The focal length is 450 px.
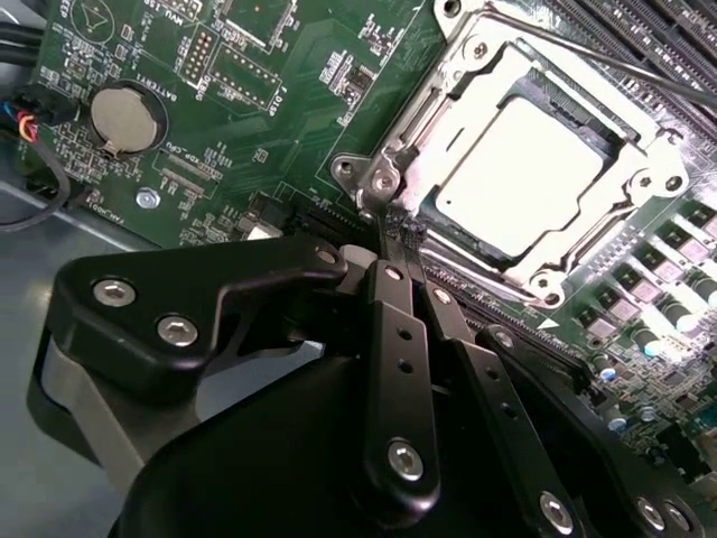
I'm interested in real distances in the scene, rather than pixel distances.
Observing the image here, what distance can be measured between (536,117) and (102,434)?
0.432 ft

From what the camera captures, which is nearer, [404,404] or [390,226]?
[404,404]

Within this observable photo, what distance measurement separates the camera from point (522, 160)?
13.7 cm

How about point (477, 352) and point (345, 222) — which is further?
point (345, 222)

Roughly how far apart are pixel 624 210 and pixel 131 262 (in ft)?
0.48

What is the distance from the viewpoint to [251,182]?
0.495ft

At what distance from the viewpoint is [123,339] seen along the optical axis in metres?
0.07

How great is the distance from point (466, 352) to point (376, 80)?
0.09m

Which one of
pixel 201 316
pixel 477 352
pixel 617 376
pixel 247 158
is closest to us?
pixel 201 316

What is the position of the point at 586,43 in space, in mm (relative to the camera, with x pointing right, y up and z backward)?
(66, 64, -126)

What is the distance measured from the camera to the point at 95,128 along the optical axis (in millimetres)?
137

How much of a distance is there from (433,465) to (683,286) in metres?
0.15

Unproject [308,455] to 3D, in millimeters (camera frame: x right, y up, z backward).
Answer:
(-7, -29, -67)

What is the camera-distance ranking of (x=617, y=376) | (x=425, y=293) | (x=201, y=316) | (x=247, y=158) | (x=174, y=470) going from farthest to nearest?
(x=617, y=376) → (x=247, y=158) → (x=425, y=293) → (x=201, y=316) → (x=174, y=470)

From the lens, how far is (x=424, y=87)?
130 mm

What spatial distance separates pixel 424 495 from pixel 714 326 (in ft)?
0.58

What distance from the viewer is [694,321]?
0.542 feet

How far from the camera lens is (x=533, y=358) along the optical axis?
0.390 ft

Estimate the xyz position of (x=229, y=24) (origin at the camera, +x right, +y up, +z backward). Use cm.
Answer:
(-3.7, 7.0, -12.7)

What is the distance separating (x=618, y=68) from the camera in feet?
0.42

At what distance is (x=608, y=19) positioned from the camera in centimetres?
12.2

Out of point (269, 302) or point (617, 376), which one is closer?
point (269, 302)
